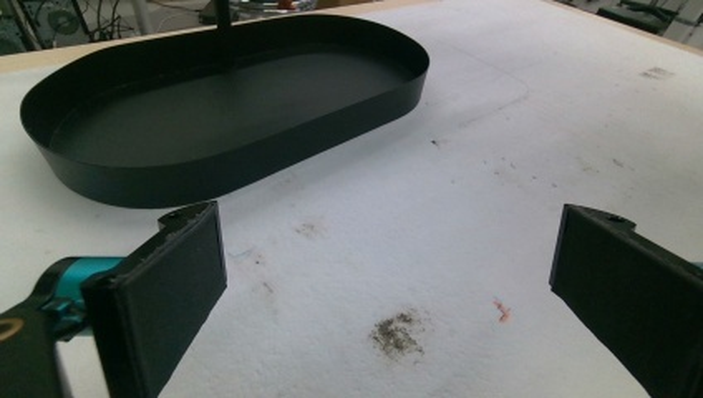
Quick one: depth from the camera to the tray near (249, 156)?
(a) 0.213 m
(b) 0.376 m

(a)

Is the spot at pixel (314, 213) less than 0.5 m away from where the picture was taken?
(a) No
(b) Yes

(b)

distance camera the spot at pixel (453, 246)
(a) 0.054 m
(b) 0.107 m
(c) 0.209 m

(c)

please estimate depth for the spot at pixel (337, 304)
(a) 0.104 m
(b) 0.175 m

(b)

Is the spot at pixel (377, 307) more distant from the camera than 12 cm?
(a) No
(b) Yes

(b)

